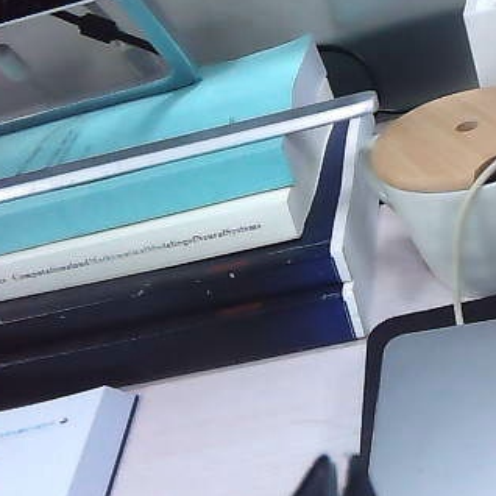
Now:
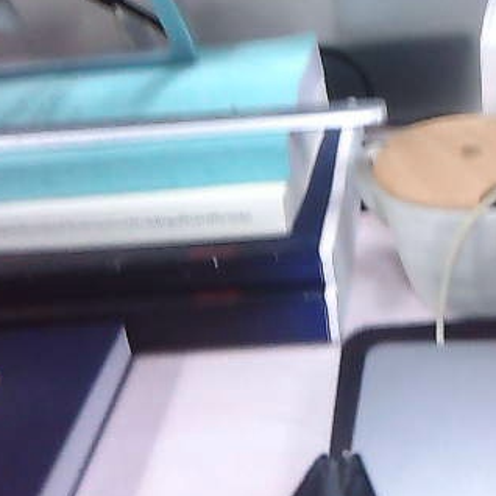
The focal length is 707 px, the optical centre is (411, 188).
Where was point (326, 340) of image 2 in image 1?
[351, 338]
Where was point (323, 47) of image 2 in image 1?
[322, 45]
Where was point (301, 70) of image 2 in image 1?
[297, 72]
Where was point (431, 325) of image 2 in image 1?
[449, 308]
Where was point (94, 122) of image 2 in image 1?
[100, 158]
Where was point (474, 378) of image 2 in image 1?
[490, 357]
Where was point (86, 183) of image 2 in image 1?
[101, 218]
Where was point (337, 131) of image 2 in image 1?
[344, 126]
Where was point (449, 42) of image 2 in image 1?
[449, 17]
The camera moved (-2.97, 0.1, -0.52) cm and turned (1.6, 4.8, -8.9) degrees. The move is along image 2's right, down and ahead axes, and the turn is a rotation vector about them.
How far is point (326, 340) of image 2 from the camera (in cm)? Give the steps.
Match in image 1: (351, 338)
Lens distortion: small
Without the rotation = (351, 338) rotated by (-1.6, -4.8, 8.9) degrees = (266, 345)
Shift in x = 266 - 326 = -60 px
Pixels from centre = 266 - 411 = -145 px
Depth = (focal length * move right - pixels from centre * move ahead) / shift = (707 * (-2.97) - (-145) * (-0.52)) / (-60) = (-2099.79 - 75.4) / (-60) = -2175.19 / (-60) = 36.3 cm
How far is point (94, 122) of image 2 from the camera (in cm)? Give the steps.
Match in image 1: (100, 158)
Lens distortion: small
Without the rotation = (100, 158) rotated by (-1.6, -4.8, 8.9) degrees = (35, 123)
Shift in x = 35 - 94 = -59 px
Pixels from centre = 35 - 411 = -376 px
Depth = (focal length * move right - pixels from centre * move ahead) / shift = (707 * (-2.97) - (-376) * (-0.52)) / (-59) = (-2099.79 - 195.52) / (-59) = -2295.31 / (-59) = 38.9 cm
